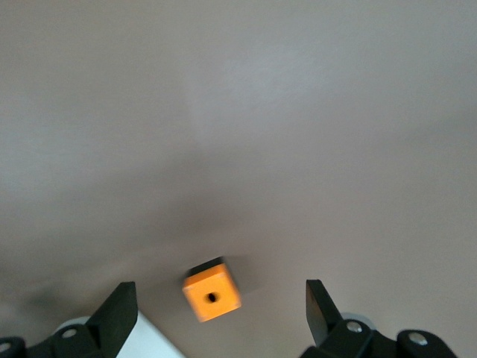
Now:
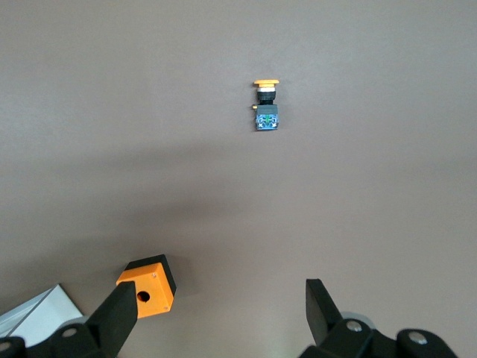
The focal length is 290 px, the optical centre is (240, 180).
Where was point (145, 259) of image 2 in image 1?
[205, 263]
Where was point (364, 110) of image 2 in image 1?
[389, 88]
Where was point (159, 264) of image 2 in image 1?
[221, 265]
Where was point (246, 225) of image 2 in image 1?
[294, 215]
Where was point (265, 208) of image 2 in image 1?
[310, 196]
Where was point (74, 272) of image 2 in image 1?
[140, 287]
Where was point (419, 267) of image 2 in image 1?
[466, 228]
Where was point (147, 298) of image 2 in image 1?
[215, 299]
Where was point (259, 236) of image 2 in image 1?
[308, 223]
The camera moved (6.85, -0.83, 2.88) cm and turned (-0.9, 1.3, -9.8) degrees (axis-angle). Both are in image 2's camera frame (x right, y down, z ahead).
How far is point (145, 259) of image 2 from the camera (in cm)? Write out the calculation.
In image 1: (205, 263)
Lens distortion: small
With the camera's turn undone = (205, 263) rotated by (0.9, -1.3, 9.8) degrees = (185, 251)
Parallax in x = 185 - 145 = 40 px
Pixels from centre = 185 - 240 = -55 px
Depth = (focal length * move right - pixels from centre * move ahead) / parallax = (290 * 6.85 - (-55) * 2.88) / 40 = (1986.5 - (-158.4)) / 40 = 2144.9 / 40 = 53.6 cm
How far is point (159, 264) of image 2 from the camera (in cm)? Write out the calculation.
In image 1: (221, 265)
Lens distortion: small
With the camera's turn undone = (221, 265) rotated by (0.9, -1.3, 9.8) degrees = (201, 255)
Parallax in x = 201 - 159 = 42 px
Pixels from centre = 201 - 240 = -39 px
Depth = (focal length * move right - pixels from centre * move ahead) / parallax = (290 * 6.85 - (-39) * 2.88) / 42 = (1986.5 - (-112.32)) / 42 = 2098.82 / 42 = 50.0 cm
